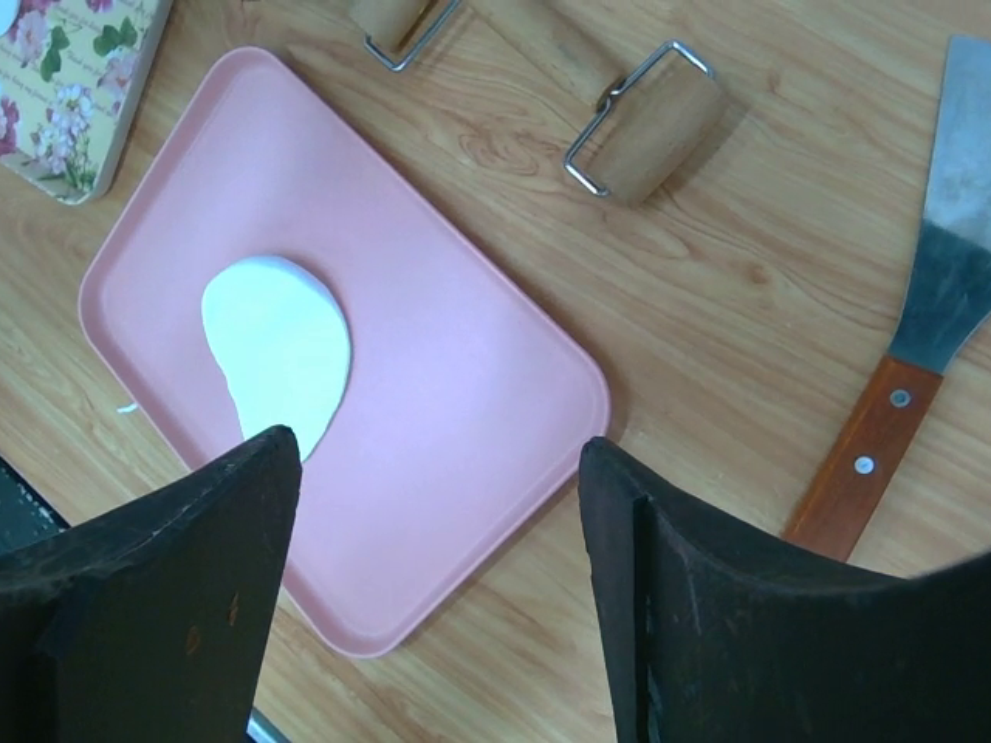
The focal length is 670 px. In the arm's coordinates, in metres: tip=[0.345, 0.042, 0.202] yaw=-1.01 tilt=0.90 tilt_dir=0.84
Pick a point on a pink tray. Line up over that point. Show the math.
Pink tray: pixel (476, 406)
Where the gripper would land: (582, 396)
Gap right in the image ≈ -0.054 m
Gap up in the image ≈ -0.006 m
Image right, in the arm's axes = (cos(yaw), sin(yaw)) = (cos(-1.01), sin(-1.01)) = (0.532, -0.847)
Image up, in the arm's axes = (-sin(yaw), cos(yaw)) = (0.847, 0.532)
Move = gap right × image right + gap up × image up = -0.054 × (0.532, -0.847) + (-0.006) × (0.847, 0.532) = (-0.034, 0.043) m
New position = tip + move = (0.345, 0.042) + (-0.034, 0.043) = (0.311, 0.085) m
Distance to move = √((-0.034)² + 0.043²) = 0.055 m
Already lined up (within 0.02 m)? 0.055 ≥ 0.02, so no
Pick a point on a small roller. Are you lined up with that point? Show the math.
Small roller: pixel (672, 112)
Where the gripper would land: (582, 396)
Gap right in the image ≈ 0.044 m
Gap up in the image ≈ 0.122 m
Image right, in the arm's axes = (cos(yaw), sin(yaw)) = (cos(-1.01), sin(-1.01)) = (0.532, -0.847)
Image up, in the arm's axes = (-sin(yaw), cos(yaw)) = (0.847, 0.532)
Move = gap right × image right + gap up × image up = 0.044 × (0.532, -0.847) + 0.122 × (0.847, 0.532) = (0.127, 0.028) m
New position = tip + move = (0.345, 0.042) + (0.127, 0.028) = (0.472, 0.070) m
Distance to move = √(0.127² + 0.028²) = 0.130 m
Lined up (within 0.02 m)? 0.130 ≥ 0.02, so no
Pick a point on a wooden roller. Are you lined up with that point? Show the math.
Wooden roller: pixel (384, 30)
Where the gripper would land: (582, 396)
Gap right in the image ≈ -0.094 m
Gap up in the image ≈ 0.184 m
Image right, in the arm's axes = (cos(yaw), sin(yaw)) = (cos(-1.01), sin(-1.01)) = (0.532, -0.847)
Image up, in the arm's axes = (-sin(yaw), cos(yaw)) = (0.847, 0.532)
Move = gap right × image right + gap up × image up = -0.094 × (0.532, -0.847) + 0.184 × (0.847, 0.532) = (0.106, 0.178) m
New position = tip + move = (0.345, 0.042) + (0.106, 0.178) = (0.451, 0.220) m
Distance to move = √(0.106² + 0.178²) = 0.207 m
Lined up (within 0.02 m)? 0.207 ≥ 0.02, so no
